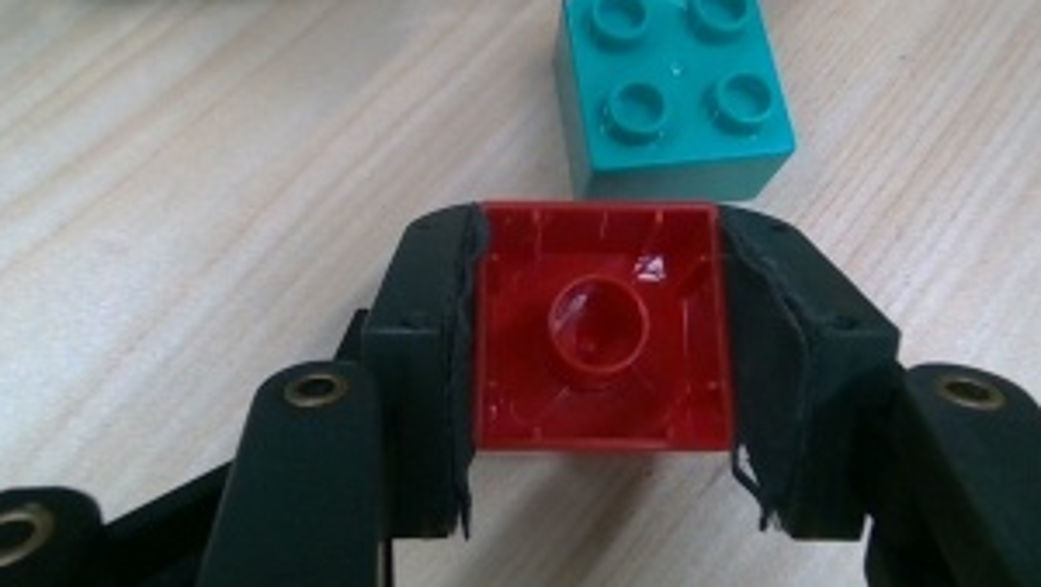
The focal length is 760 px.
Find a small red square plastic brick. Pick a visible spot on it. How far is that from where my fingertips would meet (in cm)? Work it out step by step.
Where the fingertips would meet: at (594, 283), depth ≈ 11.4 cm
Small red square plastic brick: at (598, 317), depth ≈ 8.9 cm
Forward = object depth - fingertip depth = 8.9 - 11.4 = -2.5 cm
Right of the fingertips ≈ -0.2 cm
Down from the fingertips ≈ 0.2 cm
Straight-line distance = √(forward² + right² + down²) = √((-2.5)² + (-0.2)² + 0.2²) = 2.5 cm
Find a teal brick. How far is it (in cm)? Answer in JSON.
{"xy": [674, 119], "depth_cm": 11.4}
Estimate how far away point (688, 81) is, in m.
0.12
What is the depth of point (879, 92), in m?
0.14
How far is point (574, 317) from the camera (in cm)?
8.9
